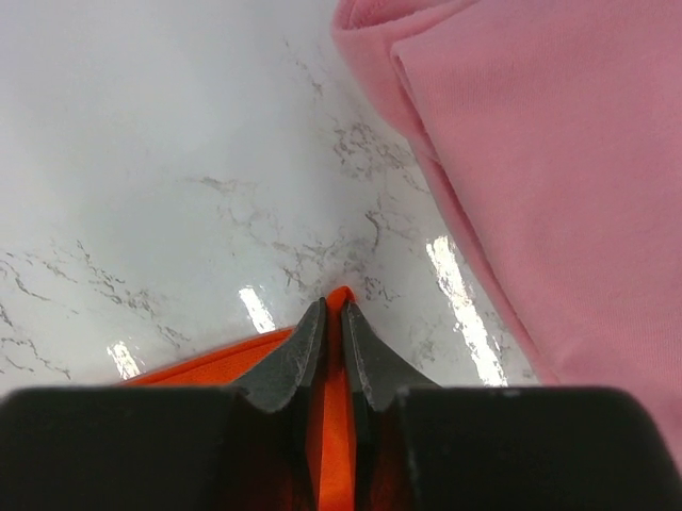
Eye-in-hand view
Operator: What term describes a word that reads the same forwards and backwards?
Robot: Such a word is called a palindrome.
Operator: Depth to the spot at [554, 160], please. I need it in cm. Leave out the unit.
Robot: 11.3
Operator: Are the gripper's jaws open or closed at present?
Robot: They appear nearly closed.
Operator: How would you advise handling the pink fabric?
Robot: It would be advisable to grasp it gently by a folded edge and lift it slowly, so that it does not snag or unfold.
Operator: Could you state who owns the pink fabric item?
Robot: The photo does not reveal who owns the pink fabric item.
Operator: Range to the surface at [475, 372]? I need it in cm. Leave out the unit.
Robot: 15.3
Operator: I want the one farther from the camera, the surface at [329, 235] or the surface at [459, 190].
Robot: surface at [329, 235]
